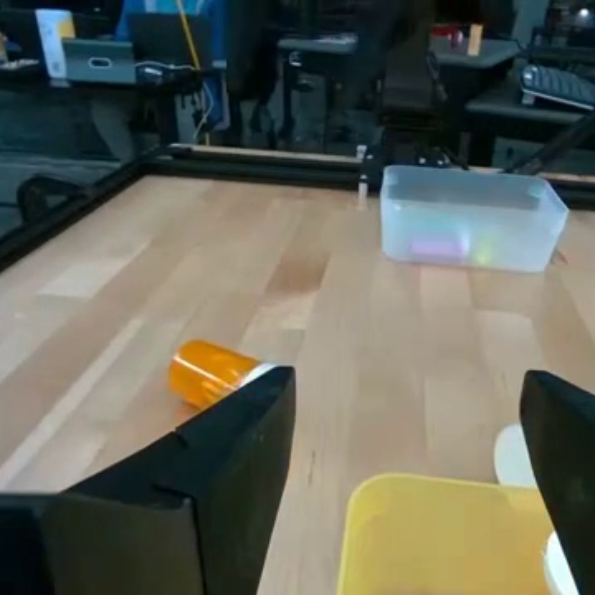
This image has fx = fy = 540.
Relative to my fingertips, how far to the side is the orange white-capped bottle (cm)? 10.5 centimetres left
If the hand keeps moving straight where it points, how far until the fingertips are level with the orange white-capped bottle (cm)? about 19.8 centimetres
